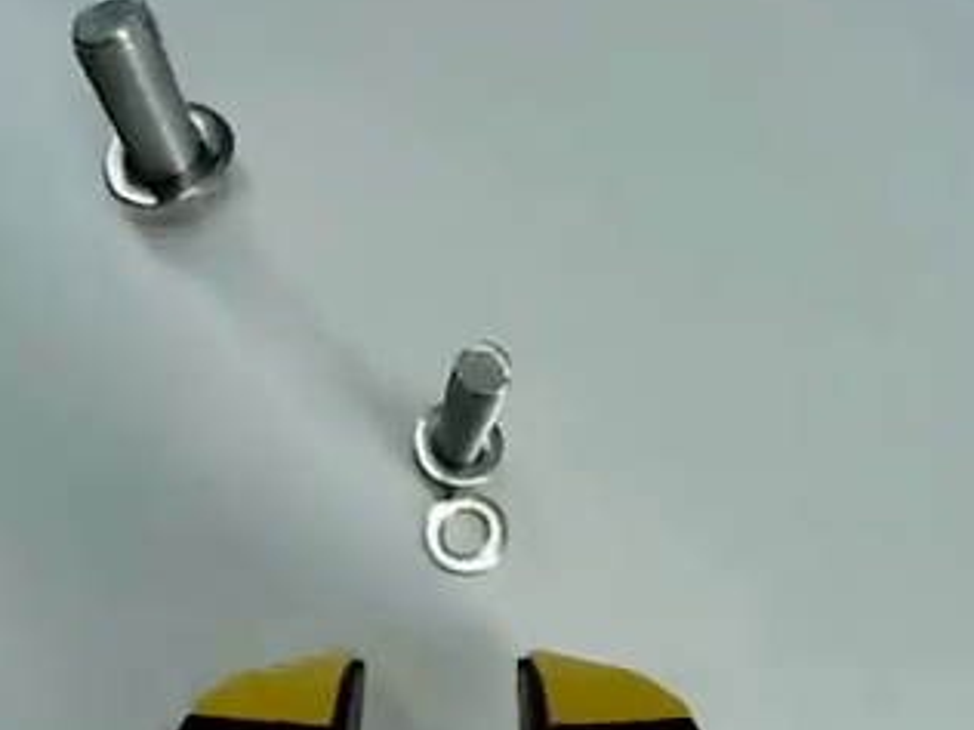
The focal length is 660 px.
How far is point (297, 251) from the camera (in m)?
0.17
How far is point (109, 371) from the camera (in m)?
0.16
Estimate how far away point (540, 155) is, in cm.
18.3
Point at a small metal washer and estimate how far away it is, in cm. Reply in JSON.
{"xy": [463, 565], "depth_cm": 14.5}
